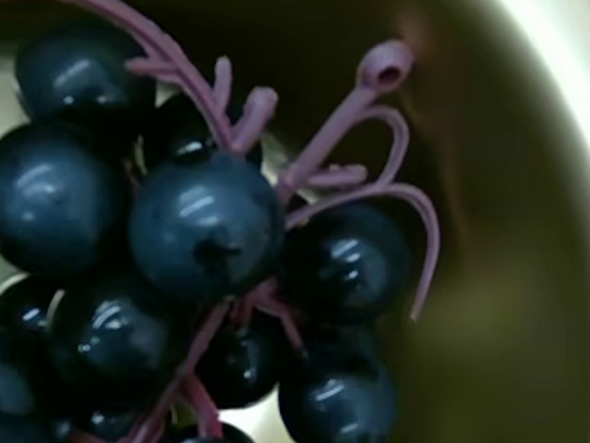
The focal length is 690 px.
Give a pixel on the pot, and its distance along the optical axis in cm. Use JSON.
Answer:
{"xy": [585, 323], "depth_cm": 9.6}

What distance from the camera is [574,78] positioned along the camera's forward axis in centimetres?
8.4

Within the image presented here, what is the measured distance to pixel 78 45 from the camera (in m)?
0.104

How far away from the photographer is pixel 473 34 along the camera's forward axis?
0.087 m

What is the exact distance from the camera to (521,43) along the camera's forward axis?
3.30 inches

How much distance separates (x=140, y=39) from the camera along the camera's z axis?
0.108 metres
